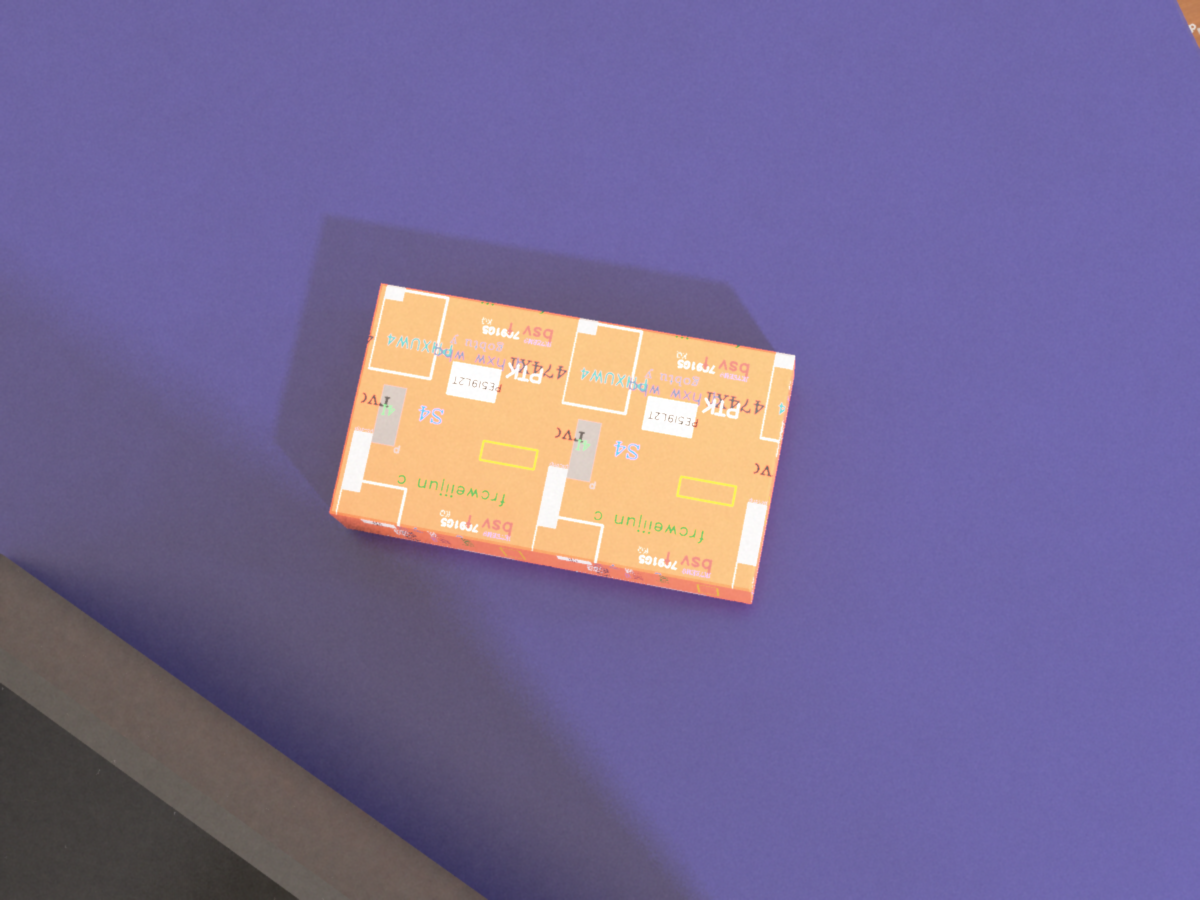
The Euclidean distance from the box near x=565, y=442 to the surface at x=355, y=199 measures 12.8 cm.
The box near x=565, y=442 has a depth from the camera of 68.3 cm.
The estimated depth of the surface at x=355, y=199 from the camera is 73.9 cm.
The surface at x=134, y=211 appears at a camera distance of 74.5 cm.
